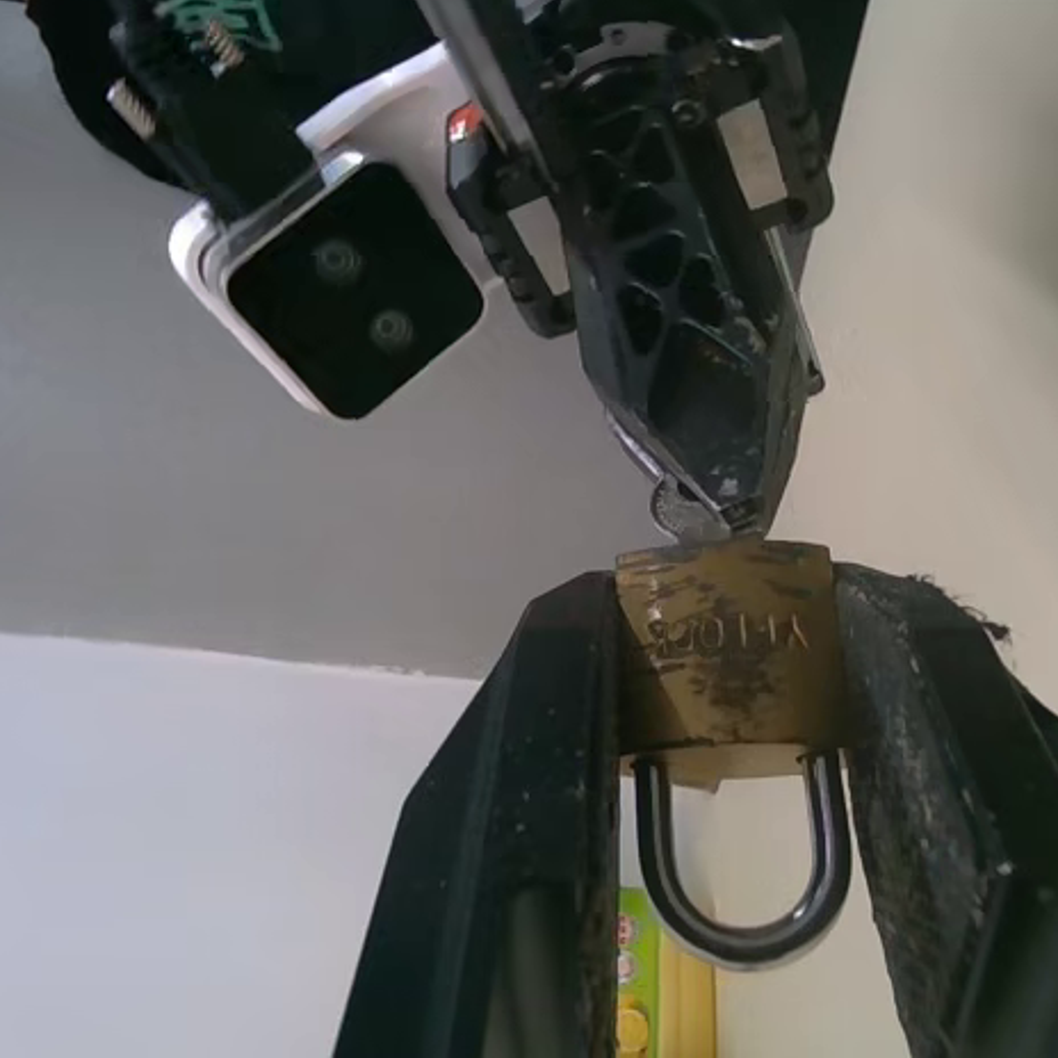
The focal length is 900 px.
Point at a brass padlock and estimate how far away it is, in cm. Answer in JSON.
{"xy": [730, 660], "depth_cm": 8.9}
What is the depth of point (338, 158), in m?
0.17
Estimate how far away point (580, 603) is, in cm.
8.9
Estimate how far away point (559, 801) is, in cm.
6.4
